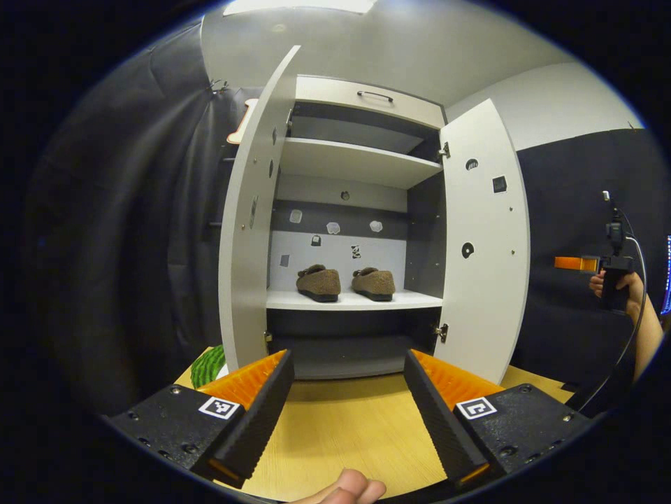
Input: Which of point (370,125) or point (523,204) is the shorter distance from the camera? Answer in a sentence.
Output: The nearer to the camera, of point (370,125) and point (523,204), is point (523,204).
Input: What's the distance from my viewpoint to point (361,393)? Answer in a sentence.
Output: Measured from the camera, point (361,393) is 520 mm away.
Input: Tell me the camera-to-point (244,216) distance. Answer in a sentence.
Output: Looking through the camera, point (244,216) is about 249 mm away.
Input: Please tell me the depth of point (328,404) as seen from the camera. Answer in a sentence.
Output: The camera sees point (328,404) at a depth of 457 mm.
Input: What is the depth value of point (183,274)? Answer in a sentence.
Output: The z-distance from the camera to point (183,274) is 667 mm.
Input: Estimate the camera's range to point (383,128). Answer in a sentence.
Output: Looking through the camera, point (383,128) is about 604 mm away.
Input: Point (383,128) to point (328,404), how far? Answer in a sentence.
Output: Between point (383,128) and point (328,404), the distance is 931 mm.
